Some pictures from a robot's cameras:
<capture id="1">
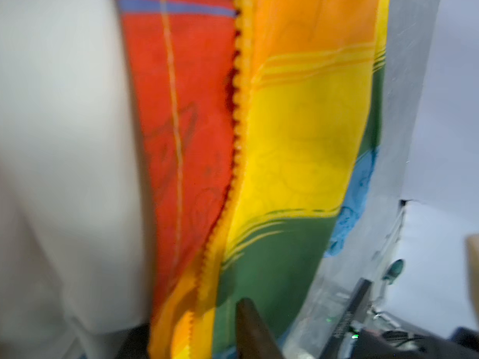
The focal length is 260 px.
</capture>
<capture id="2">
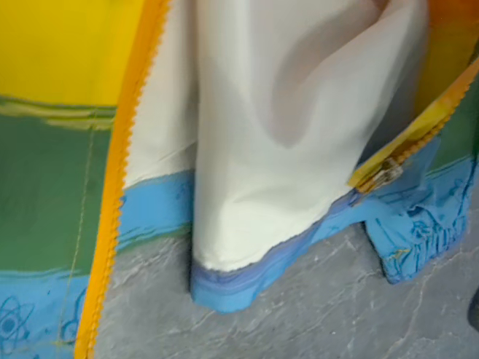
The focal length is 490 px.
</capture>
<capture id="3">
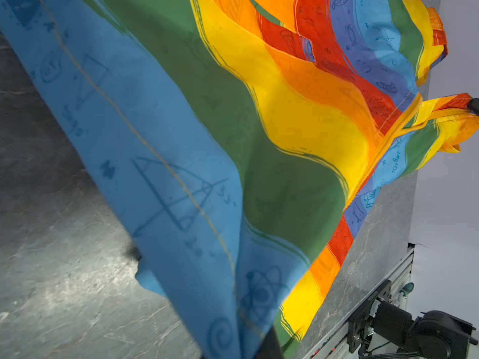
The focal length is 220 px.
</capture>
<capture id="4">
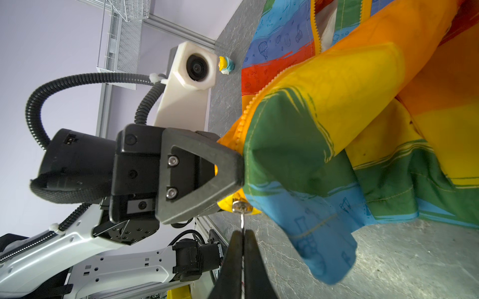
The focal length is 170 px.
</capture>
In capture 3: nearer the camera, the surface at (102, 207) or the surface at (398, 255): The surface at (102, 207).
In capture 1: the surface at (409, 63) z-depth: 0.337 m.
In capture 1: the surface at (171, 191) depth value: 0.066 m.
